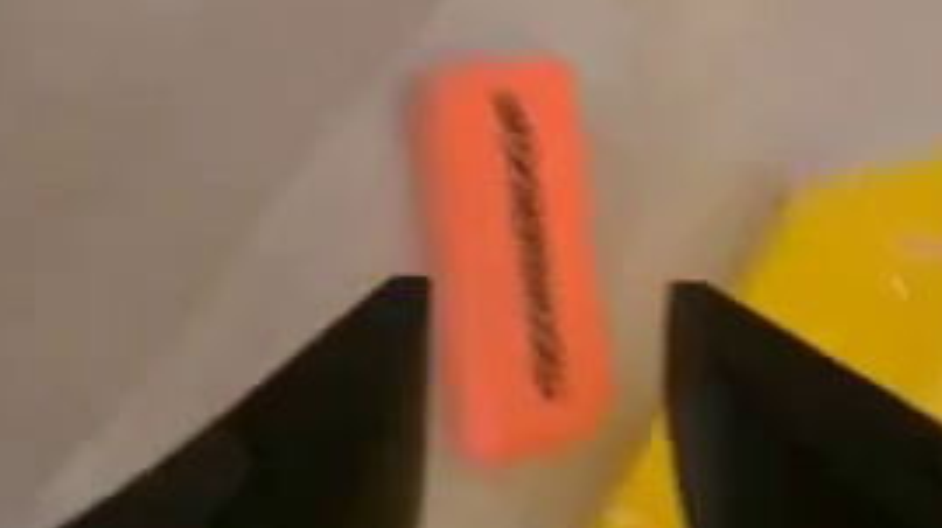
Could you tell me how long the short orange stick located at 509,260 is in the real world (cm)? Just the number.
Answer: 5.6
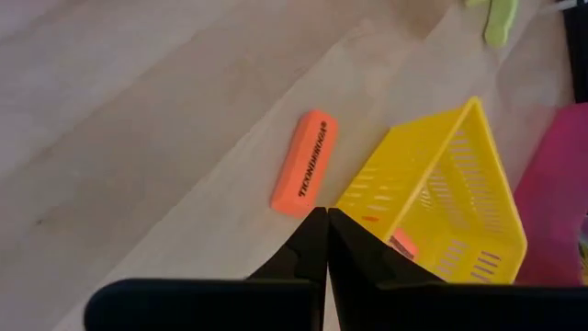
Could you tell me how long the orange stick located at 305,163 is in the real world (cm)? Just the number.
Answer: 5.9
